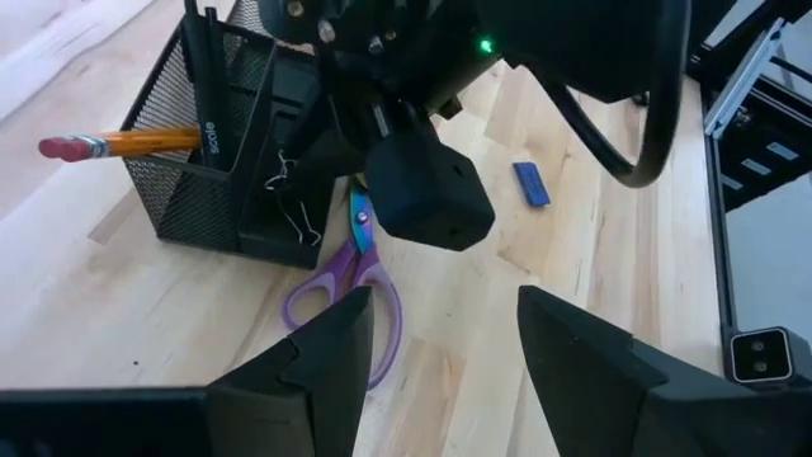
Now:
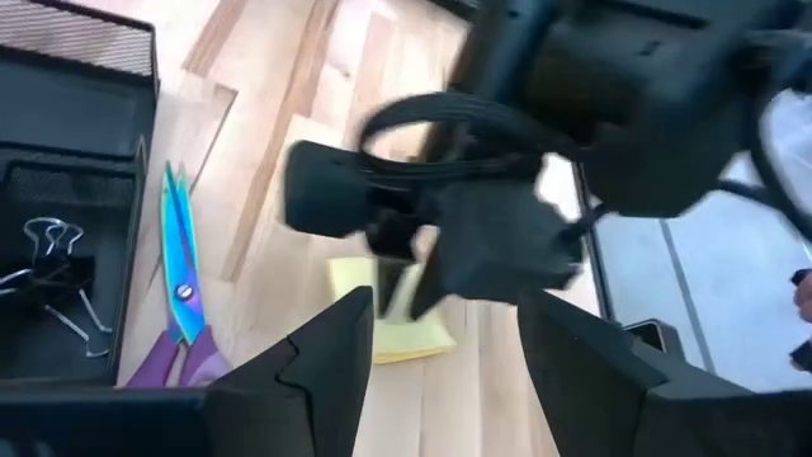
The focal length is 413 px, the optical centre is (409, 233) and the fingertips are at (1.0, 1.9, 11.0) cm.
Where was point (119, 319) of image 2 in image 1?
[322, 226]
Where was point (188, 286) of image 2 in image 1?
[365, 213]
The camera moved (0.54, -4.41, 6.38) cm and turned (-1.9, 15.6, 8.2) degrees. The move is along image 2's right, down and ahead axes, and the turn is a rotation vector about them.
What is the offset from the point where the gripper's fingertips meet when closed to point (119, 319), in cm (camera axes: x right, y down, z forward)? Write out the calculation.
Match in image 1: (322, 226)
Lens distortion: small
With the camera's turn undone = (322, 226) rotated by (1.9, -15.6, -8.2) degrees = (193, 233)
Disparity in y = 233 − 319 = -86 px
Pixels from centre = 233 − 233 = 0 px
Depth = (focal length × move down − pixels from centre × move ahead) / disparity = (413 × (-4.41) − 0 × 6.38) / (-86) = (-1821.33 − 0) / (-86) = -1821.33 / (-86) = 21.2 cm
Right of the camera ≈ -15.1 cm
Down from the camera ≈ 4.5 cm
Offset = (right, down, depth) − fingertips = (-15.1, 4.5, 21.2) − (1.0, 1.9, 11.0) = (-16.1, 2.6, 10.2) cm
Between the fingers? no
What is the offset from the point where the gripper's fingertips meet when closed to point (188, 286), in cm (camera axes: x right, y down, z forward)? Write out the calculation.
Match in image 1: (365, 213)
Lens distortion: small
With the camera's turn undone = (365, 213) rotated by (1.9, -15.6, -8.2) degrees = (241, 213)
Disparity in y = 213 − 286 = -73 px
Pixels from centre = 213 − 233 = -20 px
Depth = (focal length × move down − pixels from centre × move ahead) / disparity = (413 × (-4.41) − (-20) × 6.38) / (-73) = (-1821.33 − (-127.6)) / (-73) = -1693.73 / (-73) = 23.2 cm
Right of the camera = (x − centre x) × depth / focal length = (188 − 409) × 23.2 / 413 = -12.4 cm
Down from the camera = (y − centre y) × depth / focal length = (286 − 233) × 23.2 / 413 = 3.0 cm
Offset = (right, down, depth) − fingertips = (-12.4, 3.0, 23.2) − (1.0, 1.9, 11.0) = (-13.4, 1.1, 12.2) cm
Between the fingers? no
